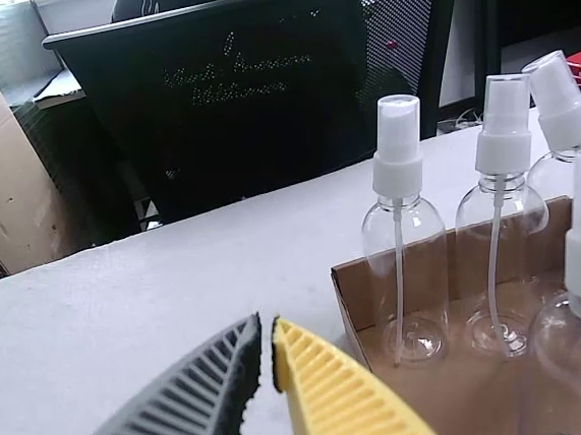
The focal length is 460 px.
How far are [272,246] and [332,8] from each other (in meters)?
0.34

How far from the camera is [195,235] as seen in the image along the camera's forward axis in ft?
1.55

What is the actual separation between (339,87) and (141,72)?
0.27 metres

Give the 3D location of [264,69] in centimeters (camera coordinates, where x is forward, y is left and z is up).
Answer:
(62.2, 3.5, 19.8)

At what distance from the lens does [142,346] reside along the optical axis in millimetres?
359

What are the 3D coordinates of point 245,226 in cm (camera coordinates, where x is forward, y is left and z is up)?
(47.1, 4.6, -0.9)

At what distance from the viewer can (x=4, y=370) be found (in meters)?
0.36

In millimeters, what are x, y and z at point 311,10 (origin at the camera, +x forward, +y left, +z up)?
(592, -27, 262)

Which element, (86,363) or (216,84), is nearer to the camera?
(86,363)

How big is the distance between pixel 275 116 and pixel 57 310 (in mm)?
388

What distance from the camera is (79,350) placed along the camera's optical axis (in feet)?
1.20

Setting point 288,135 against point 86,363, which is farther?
point 288,135

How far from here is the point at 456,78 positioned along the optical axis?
6.476ft

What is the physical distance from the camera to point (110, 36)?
0.55 metres

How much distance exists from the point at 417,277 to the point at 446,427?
0.274 ft

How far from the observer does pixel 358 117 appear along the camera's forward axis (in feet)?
2.30

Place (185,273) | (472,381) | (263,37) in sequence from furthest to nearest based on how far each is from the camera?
(263,37) > (185,273) > (472,381)

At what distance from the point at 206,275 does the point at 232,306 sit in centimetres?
5.1

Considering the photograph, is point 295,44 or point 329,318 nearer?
point 329,318

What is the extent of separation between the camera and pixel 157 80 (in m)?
0.60

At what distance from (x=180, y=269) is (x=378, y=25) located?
1.416 ft

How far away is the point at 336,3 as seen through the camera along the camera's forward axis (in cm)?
59.2

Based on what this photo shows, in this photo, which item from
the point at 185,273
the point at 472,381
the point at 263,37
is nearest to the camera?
the point at 472,381
